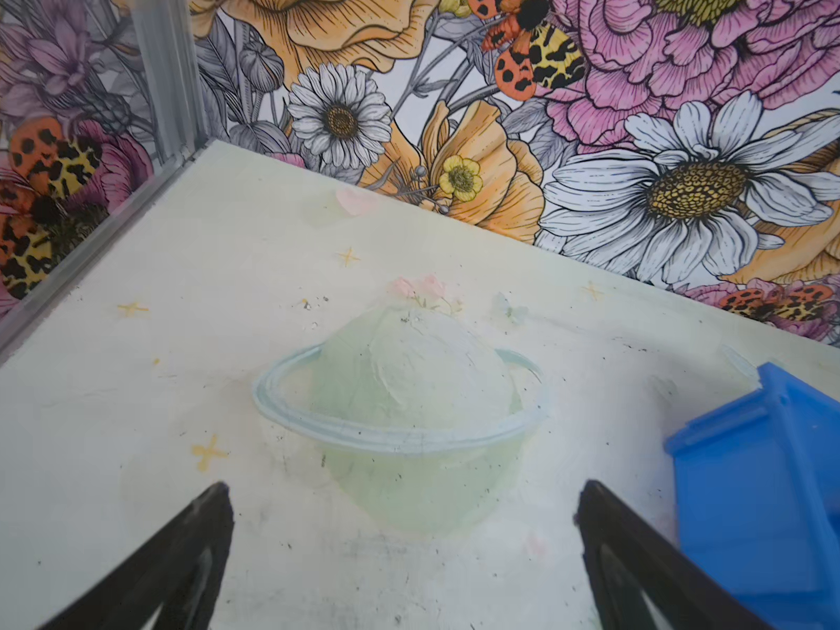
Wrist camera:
Please estimate how far the blue bin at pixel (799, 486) lies ahead of the gripper tips along its pointing axis. (Unit: inches) Roughly is fine.
4
left or right of the gripper, the blue bin?
right
